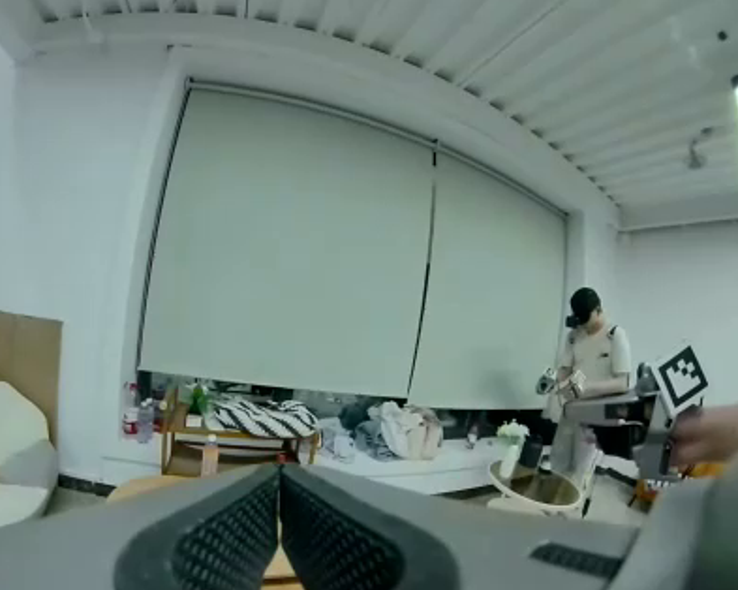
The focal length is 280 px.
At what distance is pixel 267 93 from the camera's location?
156.0cm

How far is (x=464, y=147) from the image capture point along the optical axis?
2.178 m

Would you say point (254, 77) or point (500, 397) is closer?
point (254, 77)

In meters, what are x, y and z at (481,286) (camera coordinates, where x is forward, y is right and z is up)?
(2.258, 0.867, 0.073)

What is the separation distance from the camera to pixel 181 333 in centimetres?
130.0

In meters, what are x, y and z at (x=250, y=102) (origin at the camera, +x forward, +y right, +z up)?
(1.531, -0.653, 1.244)

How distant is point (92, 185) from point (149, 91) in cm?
62.5

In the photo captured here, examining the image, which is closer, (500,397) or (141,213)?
(141,213)

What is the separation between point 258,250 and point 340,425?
49.16 inches

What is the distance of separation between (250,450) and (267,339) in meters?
0.631

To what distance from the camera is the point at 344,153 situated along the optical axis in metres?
1.783

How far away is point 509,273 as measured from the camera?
241.7cm

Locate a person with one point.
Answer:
[592, 374]

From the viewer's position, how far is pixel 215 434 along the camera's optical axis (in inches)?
36.76

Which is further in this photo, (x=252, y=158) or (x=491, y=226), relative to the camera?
(x=491, y=226)

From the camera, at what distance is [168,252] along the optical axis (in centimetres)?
129.2

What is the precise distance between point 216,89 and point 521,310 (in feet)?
9.181

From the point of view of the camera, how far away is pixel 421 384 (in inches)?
78.07
